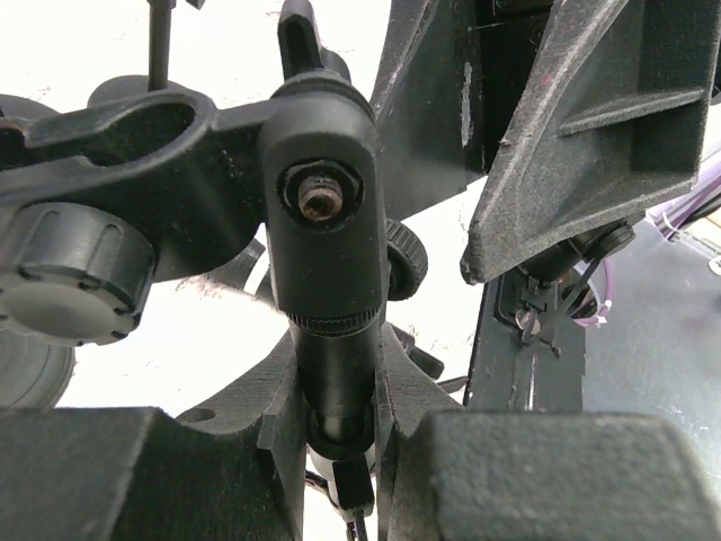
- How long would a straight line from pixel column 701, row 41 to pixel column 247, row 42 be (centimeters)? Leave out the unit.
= 56.6
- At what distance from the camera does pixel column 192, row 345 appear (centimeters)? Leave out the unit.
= 31.8
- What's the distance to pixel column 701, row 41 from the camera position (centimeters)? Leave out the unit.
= 10.5
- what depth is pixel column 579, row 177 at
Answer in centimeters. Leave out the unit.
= 10.6
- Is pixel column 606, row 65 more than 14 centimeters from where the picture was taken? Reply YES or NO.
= NO.
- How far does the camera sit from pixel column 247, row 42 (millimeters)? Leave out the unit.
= 561
